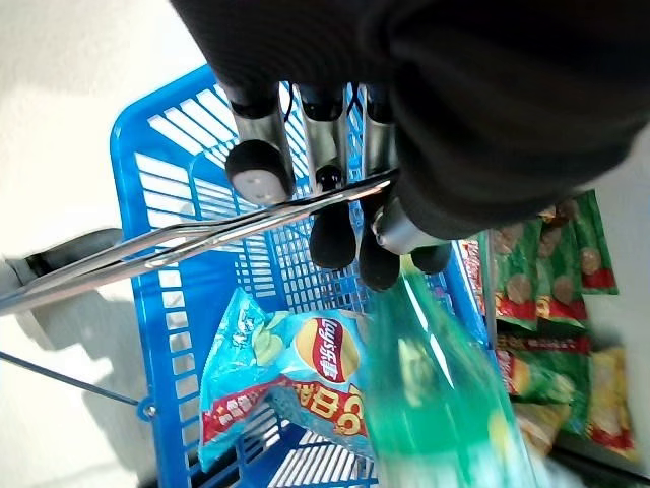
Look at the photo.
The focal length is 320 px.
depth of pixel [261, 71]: 0.07 meters
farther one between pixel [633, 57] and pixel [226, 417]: Pixel [226, 417]
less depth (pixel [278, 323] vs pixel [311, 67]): Pixel [311, 67]
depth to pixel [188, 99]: 0.27 meters
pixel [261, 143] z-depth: 0.11 meters
